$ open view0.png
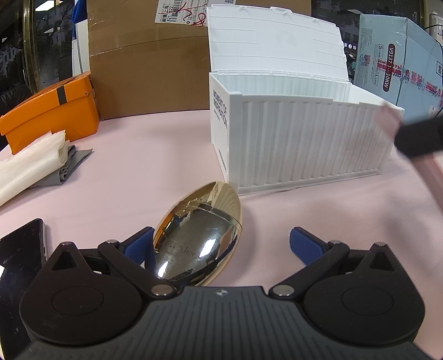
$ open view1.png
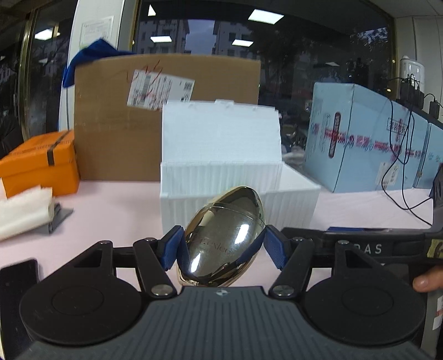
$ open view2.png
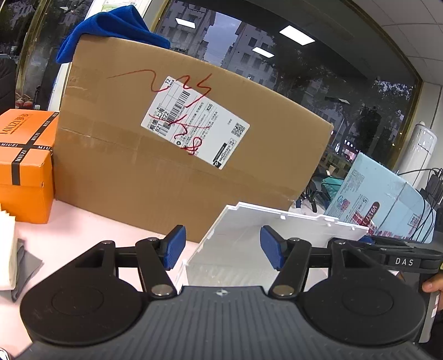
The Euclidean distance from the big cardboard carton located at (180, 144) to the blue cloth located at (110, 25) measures 202 mm.
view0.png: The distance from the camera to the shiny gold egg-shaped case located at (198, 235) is 122 mm.
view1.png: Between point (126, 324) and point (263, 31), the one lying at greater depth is point (263, 31).
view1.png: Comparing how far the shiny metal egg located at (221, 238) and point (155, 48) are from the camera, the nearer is the shiny metal egg located at (221, 238).
